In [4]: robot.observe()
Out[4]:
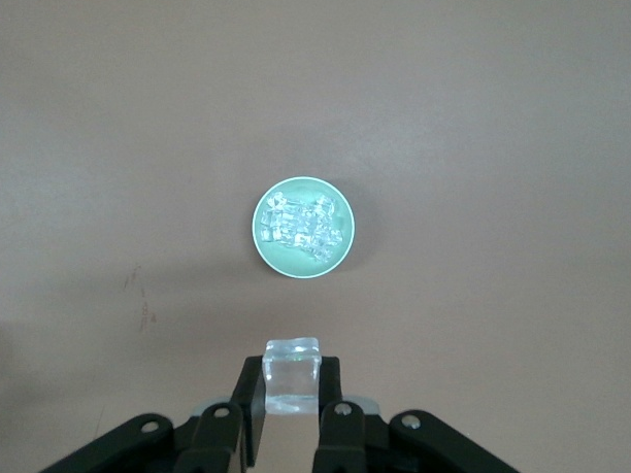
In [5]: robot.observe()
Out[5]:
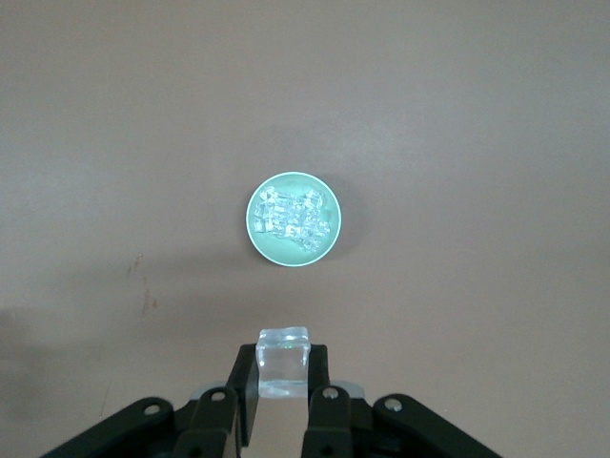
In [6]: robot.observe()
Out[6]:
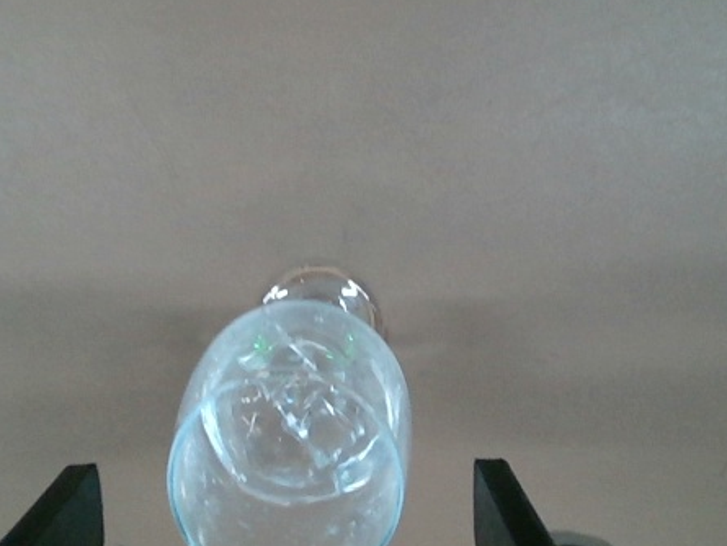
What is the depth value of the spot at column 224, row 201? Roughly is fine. The depth is 353 millimetres.
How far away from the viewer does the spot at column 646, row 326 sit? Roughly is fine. It's roughly 368 millimetres from the lens.
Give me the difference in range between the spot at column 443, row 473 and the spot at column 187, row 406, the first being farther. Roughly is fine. It's 179 millimetres farther away.
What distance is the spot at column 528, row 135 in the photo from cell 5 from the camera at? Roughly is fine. I'd estimate 564 millimetres.
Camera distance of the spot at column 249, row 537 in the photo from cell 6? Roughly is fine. About 186 millimetres.
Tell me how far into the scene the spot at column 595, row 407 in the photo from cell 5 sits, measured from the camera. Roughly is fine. It's about 616 millimetres away.
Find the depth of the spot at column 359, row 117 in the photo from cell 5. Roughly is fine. Roughly 559 millimetres.
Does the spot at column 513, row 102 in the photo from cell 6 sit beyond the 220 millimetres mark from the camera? yes
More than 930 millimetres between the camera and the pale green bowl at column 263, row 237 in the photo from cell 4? no
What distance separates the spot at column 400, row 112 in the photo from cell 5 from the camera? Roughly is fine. Depth: 559 millimetres.
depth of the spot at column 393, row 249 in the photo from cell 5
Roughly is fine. 582 millimetres or so.
